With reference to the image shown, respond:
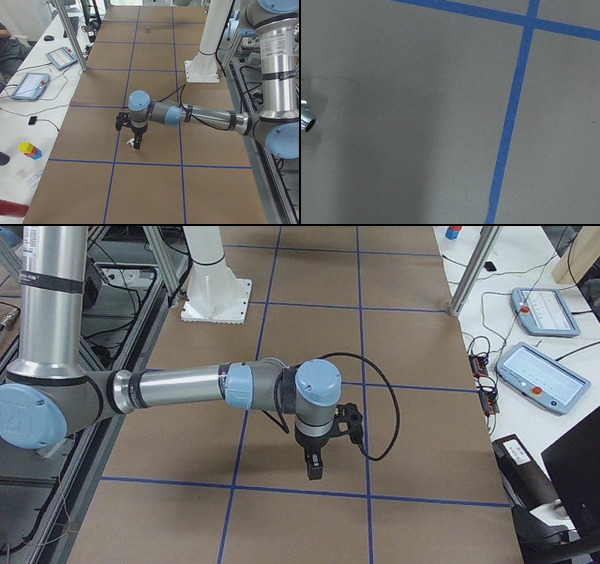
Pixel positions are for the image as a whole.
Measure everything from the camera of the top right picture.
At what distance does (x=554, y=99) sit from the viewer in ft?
1.200

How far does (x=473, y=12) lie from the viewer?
0.369 metres

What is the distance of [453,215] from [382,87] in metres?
0.148

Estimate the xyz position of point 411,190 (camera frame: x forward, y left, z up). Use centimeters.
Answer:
(37.5, 3.9, -7.9)

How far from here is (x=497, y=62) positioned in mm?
369

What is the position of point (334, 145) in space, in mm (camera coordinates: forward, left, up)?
(379, 117, -34)

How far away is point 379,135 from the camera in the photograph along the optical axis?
14.81 inches

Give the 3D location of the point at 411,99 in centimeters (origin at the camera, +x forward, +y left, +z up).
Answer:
(37.4, 4.0, 1.2)

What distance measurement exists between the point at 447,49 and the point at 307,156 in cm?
17.8

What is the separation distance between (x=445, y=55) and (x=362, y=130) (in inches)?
4.47

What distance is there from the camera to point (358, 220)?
1.242 feet

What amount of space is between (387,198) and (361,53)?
0.149m

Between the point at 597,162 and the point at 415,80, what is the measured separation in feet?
0.659

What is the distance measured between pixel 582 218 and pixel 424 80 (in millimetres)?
213

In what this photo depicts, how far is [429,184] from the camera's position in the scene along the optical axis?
374 millimetres

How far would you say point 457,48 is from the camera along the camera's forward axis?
371 mm

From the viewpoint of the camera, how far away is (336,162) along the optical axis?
379 mm

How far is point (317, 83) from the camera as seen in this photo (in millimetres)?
379
